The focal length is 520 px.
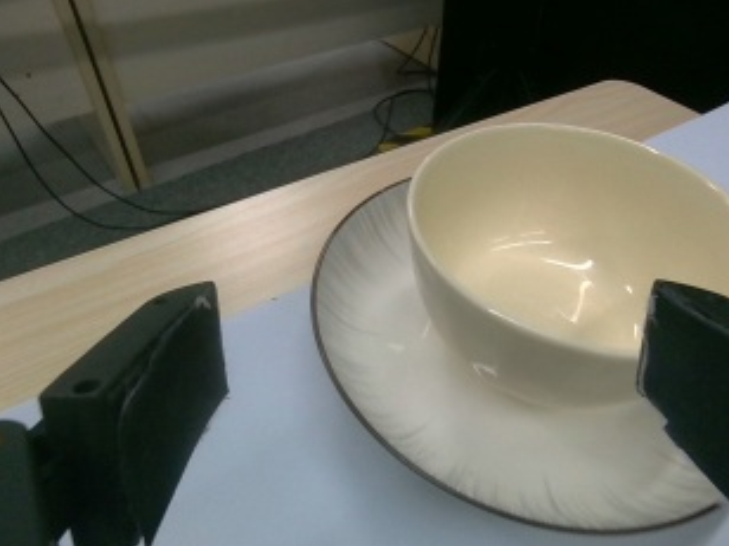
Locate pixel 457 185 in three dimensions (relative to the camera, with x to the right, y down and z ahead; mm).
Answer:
(38, -36, 209)

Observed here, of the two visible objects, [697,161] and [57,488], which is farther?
[697,161]

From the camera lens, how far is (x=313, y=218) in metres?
0.32

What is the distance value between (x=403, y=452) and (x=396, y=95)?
172.9cm

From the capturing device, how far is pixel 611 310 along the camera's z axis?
0.711 feet

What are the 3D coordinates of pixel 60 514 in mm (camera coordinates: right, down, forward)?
(-38, 30, 64)

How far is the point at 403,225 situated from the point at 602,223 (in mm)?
90

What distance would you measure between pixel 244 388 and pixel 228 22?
4.014ft

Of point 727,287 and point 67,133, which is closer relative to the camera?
point 727,287

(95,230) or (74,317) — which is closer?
(74,317)

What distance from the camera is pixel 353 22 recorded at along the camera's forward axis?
1399mm

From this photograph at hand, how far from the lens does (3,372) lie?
0.782 feet

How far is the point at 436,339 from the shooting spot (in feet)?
0.72

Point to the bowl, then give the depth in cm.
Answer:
(590, 254), 22.7 cm

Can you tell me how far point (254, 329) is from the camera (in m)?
0.23

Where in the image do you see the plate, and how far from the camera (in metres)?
[386,346], 0.215 metres

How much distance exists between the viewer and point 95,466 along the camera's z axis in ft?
0.21

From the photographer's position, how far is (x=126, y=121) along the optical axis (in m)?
1.26

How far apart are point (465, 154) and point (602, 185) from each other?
0.06 meters
